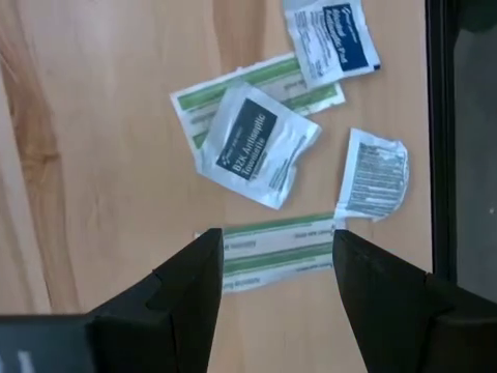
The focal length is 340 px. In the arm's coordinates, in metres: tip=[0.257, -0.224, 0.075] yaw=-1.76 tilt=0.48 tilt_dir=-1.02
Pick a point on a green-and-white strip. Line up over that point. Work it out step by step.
Green-and-white strip: pixel (278, 249)
Where the gripper would land: (224, 222)
Gap right in the picture ≈ 0.030 m
Gap up in the picture ≈ -0.016 m
Picture right, in the arm's axes = (cos(yaw), sin(yaw)) = (cos(-1.76), sin(-1.76)) = (-0.188, -0.982)
Picture up, in the arm's axes = (-sin(yaw), cos(yaw)) = (0.982, -0.188)
Move = gap right · picture right + gap up · picture up = 0.030 · (-0.188, -0.982) + (-0.016) · (0.982, -0.188) = (-0.021, -0.026) m
Goal = tip + move = (0.257, -0.224) + (-0.021, -0.026) = (0.236, -0.250) m
Distance to move = √((-0.021)² + (-0.026)²) = 0.033 m
Lined up to begin with (within 0.02 m)? 0.033 ≥ 0.02, so no
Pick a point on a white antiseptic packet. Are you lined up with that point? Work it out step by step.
White antiseptic packet: pixel (260, 138)
Where the gripper would land: (224, 222)
Gap right in the picture ≈ 0.018 m
Gap up in the picture ≈ 0.044 m
Picture right, in the arm's axes = (cos(yaw), sin(yaw)) = (cos(-1.76), sin(-1.76)) = (-0.188, -0.982)
Picture up, in the arm's axes = (-sin(yaw), cos(yaw)) = (0.982, -0.188)
Move = gap right · picture right + gap up · picture up = 0.018 · (-0.188, -0.982) + 0.044 · (0.982, -0.188) = (0.040, -0.026) m
Goal = tip + move = (0.257, -0.224) + (0.040, -0.026) = (0.297, -0.250) m
Distance to move = √(0.040² + (-0.026)²) = 0.048 m
Lined up (within 0.02 m)? 0.048 ≥ 0.02, so no
